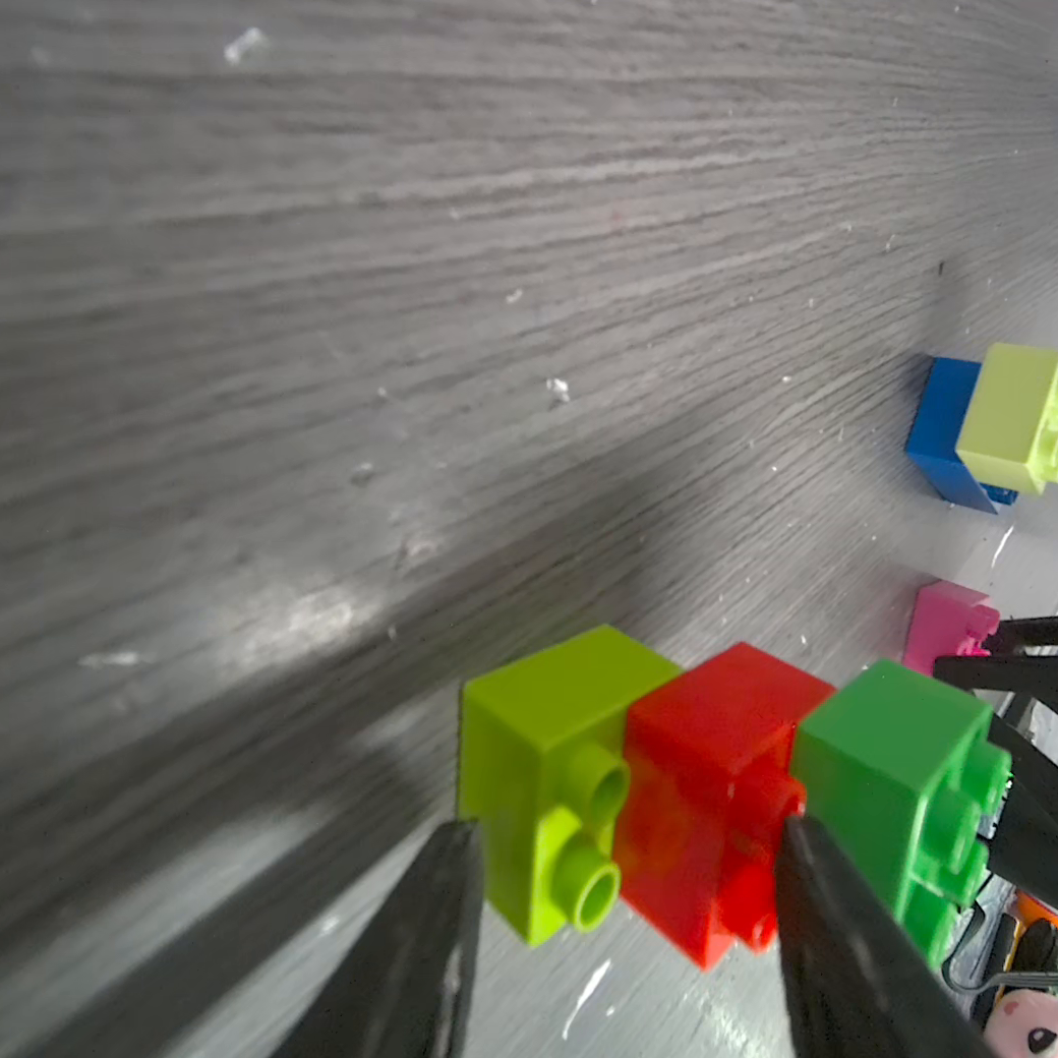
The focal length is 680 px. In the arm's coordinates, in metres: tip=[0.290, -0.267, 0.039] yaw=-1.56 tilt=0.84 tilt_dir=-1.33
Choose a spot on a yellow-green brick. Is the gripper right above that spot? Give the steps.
Yellow-green brick: at (552, 735)
Where the gripper would land: (615, 860)
Gap right in the image ≈ -0.006 m
Gap up in the image ≈ 0.020 m
Image right, in the arm's axes = (cos(yaw), sin(yaw)) = (cos(-1.56), sin(-1.56)) = (0.011, -1.000)
Image up, in the arm's axes = (-sin(yaw), cos(yaw)) = (1.000, 0.011)
Move = gap right × image right + gap up × image up = -0.006 × (0.011, -1.000) + 0.020 × (1.000, 0.011) = (0.020, 0.006) m
Goal = tip + move = (0.290, -0.267) + (0.020, 0.006) = (0.310, -0.261) m
Distance to move = √(0.020² + 0.006²) = 0.021 m
Lined up (within 0.02 m)? 0.021 ≥ 0.02, so no
